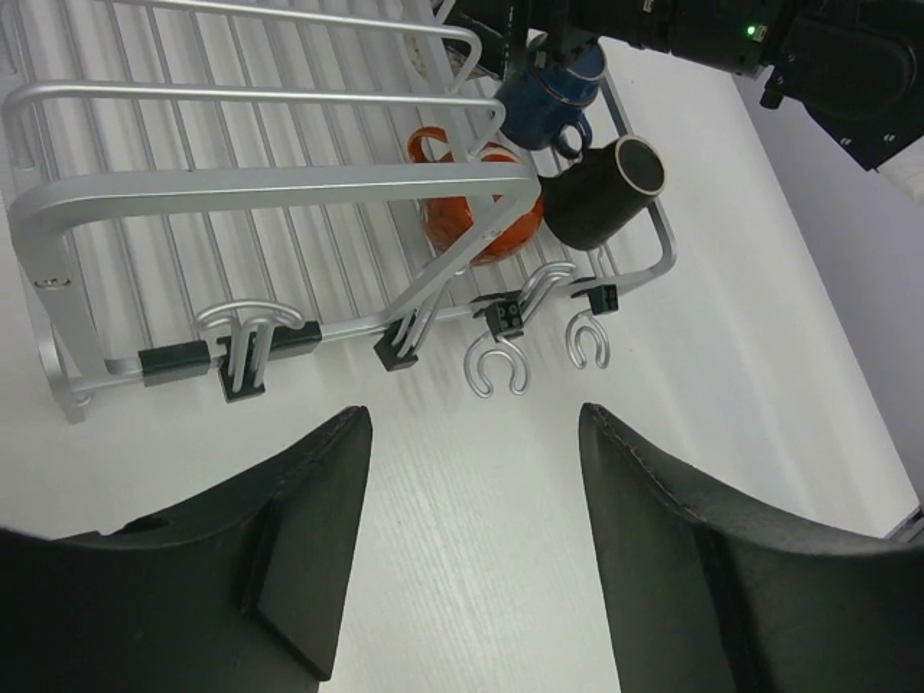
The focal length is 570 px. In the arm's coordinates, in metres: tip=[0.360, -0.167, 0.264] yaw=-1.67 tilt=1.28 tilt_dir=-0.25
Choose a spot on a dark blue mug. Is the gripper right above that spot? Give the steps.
Dark blue mug: at (546, 97)
Where the gripper would land: (299, 505)
Gap right in the image ≈ 0.124 m
Gap up in the image ≈ 0.287 m
Image right, in the arm's axes = (cos(yaw), sin(yaw)) = (cos(-1.67), sin(-1.67)) = (-0.099, -0.995)
Image up, in the arm's axes = (-sin(yaw), cos(yaw)) = (0.995, -0.099)
Move = gap right · image right + gap up · image up = 0.124 · (-0.099, -0.995) + 0.287 · (0.995, -0.099) = (0.273, -0.152) m
Target = tip + move = (0.360, -0.167) + (0.273, -0.152) = (0.633, -0.319) m
Distance to move = √(0.273² + (-0.152)²) = 0.312 m
Lined up (within 0.02 m)? 0.312 ≥ 0.02, so no
